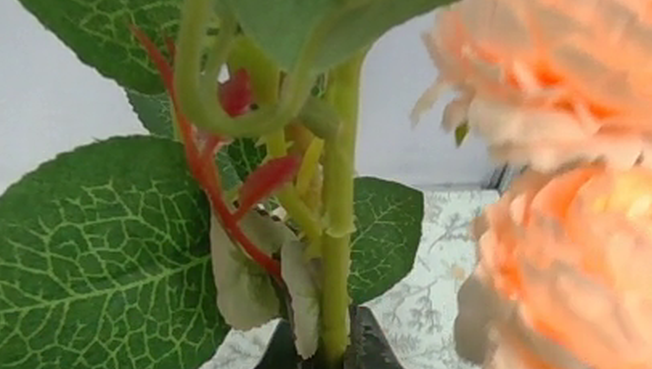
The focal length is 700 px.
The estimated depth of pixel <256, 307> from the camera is 112 mm.
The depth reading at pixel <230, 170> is 107 mm.
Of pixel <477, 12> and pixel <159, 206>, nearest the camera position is pixel <159, 206>.
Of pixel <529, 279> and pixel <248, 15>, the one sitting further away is pixel <529, 279>.
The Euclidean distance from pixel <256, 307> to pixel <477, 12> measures 67 mm.
